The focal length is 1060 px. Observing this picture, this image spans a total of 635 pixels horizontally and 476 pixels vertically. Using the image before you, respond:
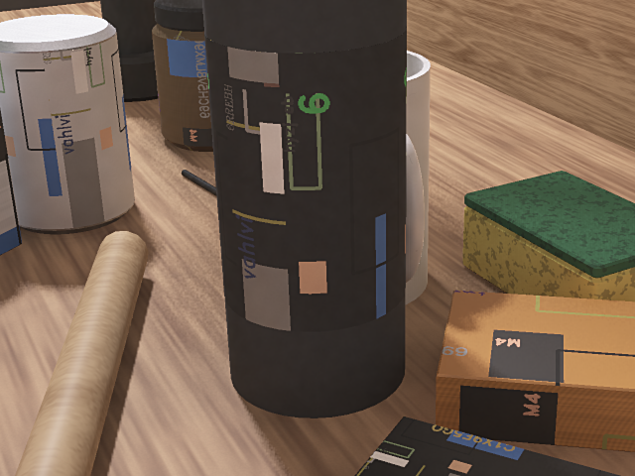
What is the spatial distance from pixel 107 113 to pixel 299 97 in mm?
243

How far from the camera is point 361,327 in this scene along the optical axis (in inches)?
16.33

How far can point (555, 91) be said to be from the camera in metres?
0.97

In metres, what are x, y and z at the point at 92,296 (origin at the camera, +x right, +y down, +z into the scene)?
(-0.100, 0.026, 0.476)

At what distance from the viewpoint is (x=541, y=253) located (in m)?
0.48

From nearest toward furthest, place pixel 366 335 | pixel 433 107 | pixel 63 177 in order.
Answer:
pixel 366 335 → pixel 63 177 → pixel 433 107

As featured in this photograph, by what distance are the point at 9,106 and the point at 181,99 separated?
0.15 m

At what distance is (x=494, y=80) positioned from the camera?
3.495 ft

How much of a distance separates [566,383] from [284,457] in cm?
11.0

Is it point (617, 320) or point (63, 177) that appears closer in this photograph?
point (617, 320)

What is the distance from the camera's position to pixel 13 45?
55.8cm

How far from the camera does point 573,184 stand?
539mm

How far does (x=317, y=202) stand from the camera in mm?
388

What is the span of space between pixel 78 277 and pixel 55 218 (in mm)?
57

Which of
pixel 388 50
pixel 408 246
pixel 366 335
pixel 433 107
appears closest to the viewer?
pixel 388 50

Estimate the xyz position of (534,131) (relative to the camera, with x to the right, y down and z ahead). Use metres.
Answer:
(0.153, -0.076, 0.743)

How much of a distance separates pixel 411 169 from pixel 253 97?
95 mm

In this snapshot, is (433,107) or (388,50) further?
(433,107)

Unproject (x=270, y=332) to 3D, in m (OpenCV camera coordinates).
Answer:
(-0.018, 0.037, 0.415)

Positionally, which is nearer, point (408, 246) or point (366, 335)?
point (366, 335)

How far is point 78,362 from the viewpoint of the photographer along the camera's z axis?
1.390 ft

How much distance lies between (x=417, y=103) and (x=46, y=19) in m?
0.25

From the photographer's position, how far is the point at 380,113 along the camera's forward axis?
15.16 inches
